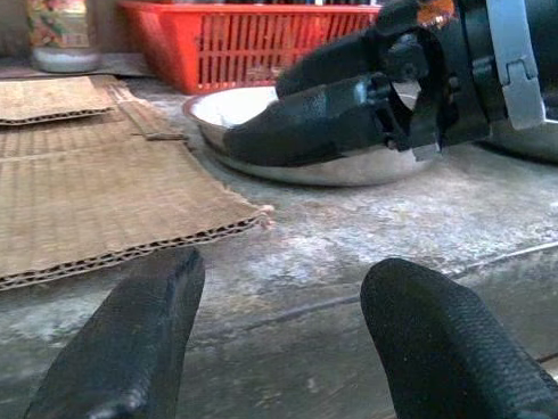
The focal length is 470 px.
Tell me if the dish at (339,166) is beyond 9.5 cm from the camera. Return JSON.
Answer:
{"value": true}
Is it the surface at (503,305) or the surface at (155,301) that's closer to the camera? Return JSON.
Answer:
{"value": "surface at (155,301)"}
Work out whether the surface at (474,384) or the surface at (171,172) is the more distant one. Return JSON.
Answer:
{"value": "surface at (171,172)"}
